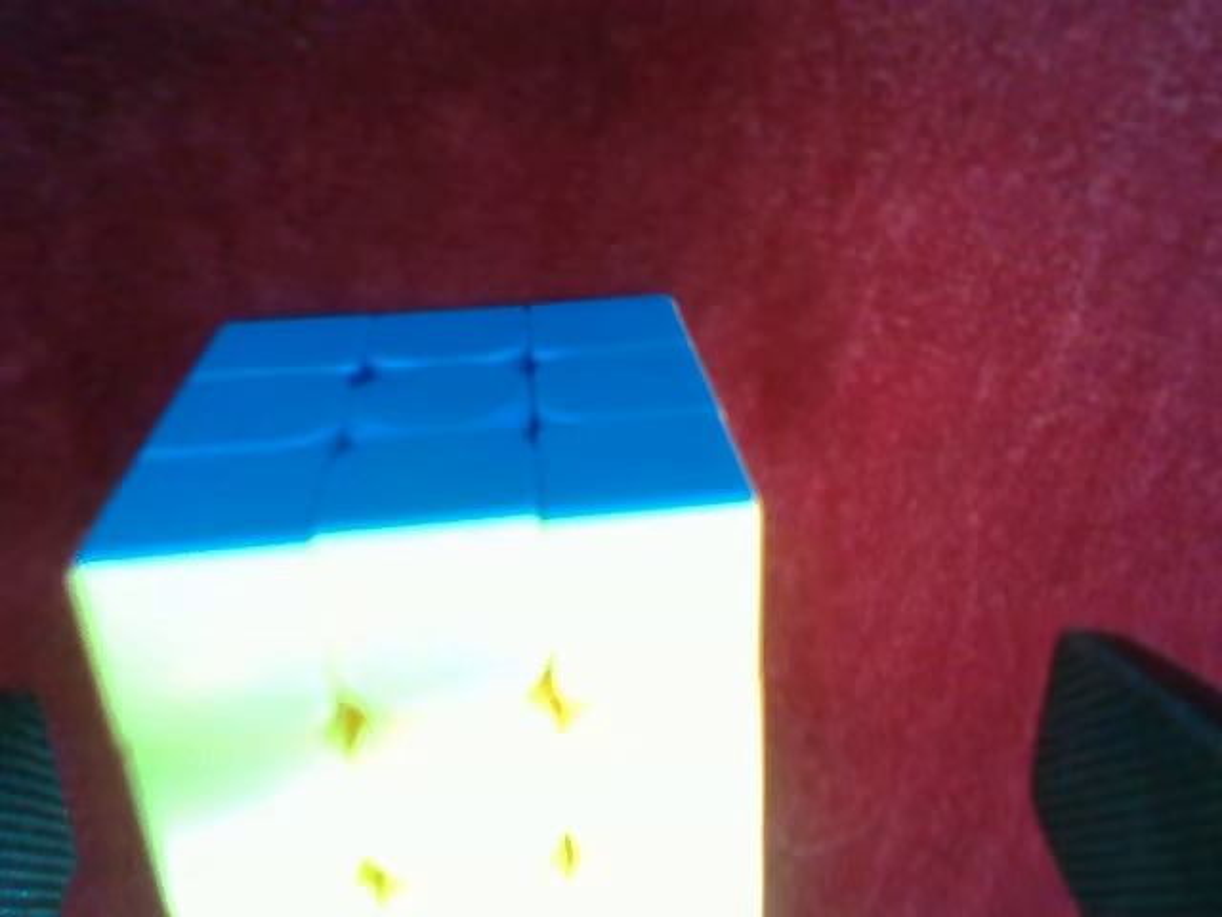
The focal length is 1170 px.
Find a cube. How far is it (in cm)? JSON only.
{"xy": [440, 631], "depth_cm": 10.0}
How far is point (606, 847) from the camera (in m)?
0.113
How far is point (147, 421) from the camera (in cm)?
14.8
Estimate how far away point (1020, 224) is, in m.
0.151
